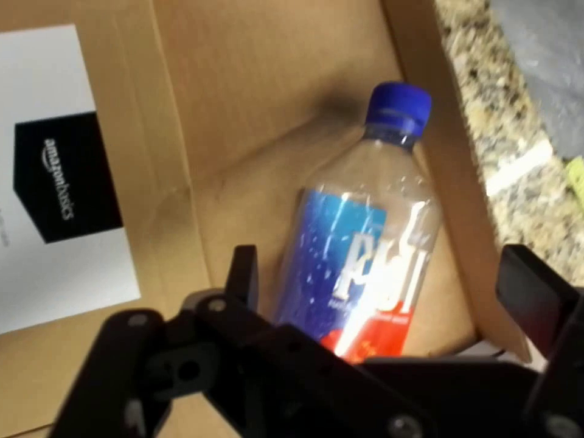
Distance from camera: which is greater, the spot at pixel (246,123) or the blue-capped Fiji bottle at (359,243)? Format: JSON

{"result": "spot at pixel (246,123)"}

Distance from camera: which is greater, the steel sink at (568,79) or the shallow cardboard tray at (456,174)? Format: JSON

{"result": "steel sink"}

Distance from camera: which is greater, the spot at pixel (174,227) or the spot at pixel (342,107)? Format: JSON

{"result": "spot at pixel (342,107)"}

Distance from camera: which is greater, the spot at pixel (255,115) or the spot at pixel (116,46)? Format: JSON

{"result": "spot at pixel (255,115)"}

